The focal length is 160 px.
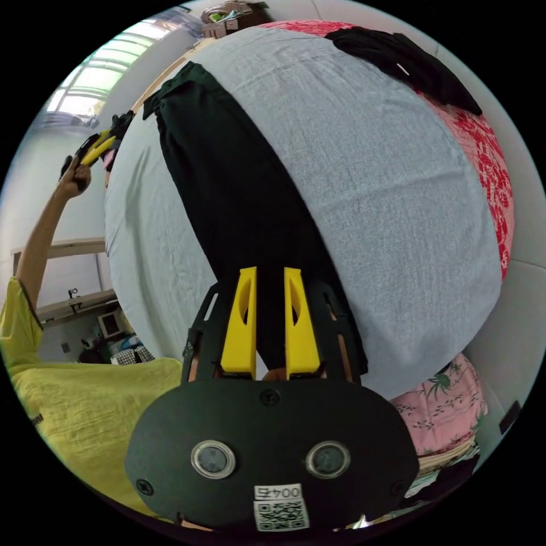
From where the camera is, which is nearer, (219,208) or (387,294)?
(387,294)

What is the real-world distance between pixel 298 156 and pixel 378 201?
14.0cm

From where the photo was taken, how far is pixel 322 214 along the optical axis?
0.698ft

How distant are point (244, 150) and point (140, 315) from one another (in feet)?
2.150

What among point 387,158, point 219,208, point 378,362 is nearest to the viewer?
point 387,158

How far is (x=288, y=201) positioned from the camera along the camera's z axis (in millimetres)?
222

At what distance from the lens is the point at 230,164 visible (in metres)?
0.241

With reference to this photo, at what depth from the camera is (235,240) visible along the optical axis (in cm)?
26.2

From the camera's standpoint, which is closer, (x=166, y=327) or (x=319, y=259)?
(x=319, y=259)

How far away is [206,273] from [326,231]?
239mm

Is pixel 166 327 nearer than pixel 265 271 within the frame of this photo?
No

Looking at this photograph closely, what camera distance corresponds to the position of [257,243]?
249 mm

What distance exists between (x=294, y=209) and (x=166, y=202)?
0.343m

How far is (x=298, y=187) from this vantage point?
0.716 feet

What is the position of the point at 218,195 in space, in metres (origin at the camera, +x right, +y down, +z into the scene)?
(-0.103, -0.150, 0.261)

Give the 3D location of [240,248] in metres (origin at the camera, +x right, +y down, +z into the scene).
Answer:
(-0.057, -0.048, 0.261)

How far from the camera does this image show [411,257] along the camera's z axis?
0.175 metres

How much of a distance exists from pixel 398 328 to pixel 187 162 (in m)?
0.527

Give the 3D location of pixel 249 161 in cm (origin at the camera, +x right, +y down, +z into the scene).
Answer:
(-4.2, -20.0, 22.9)

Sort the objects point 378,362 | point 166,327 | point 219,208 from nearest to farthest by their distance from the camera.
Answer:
point 378,362 → point 219,208 → point 166,327

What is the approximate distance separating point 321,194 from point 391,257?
0.136m

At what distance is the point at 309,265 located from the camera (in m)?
0.225

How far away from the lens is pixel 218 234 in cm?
27.4
